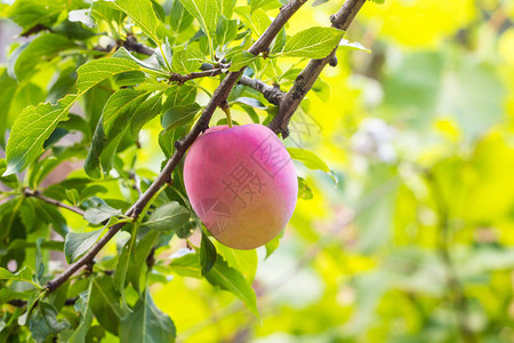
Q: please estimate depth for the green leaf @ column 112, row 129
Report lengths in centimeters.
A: 35.9 centimeters
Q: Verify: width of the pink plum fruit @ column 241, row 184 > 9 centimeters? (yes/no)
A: No
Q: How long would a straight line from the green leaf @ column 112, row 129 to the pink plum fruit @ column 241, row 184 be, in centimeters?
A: 6.5 centimeters
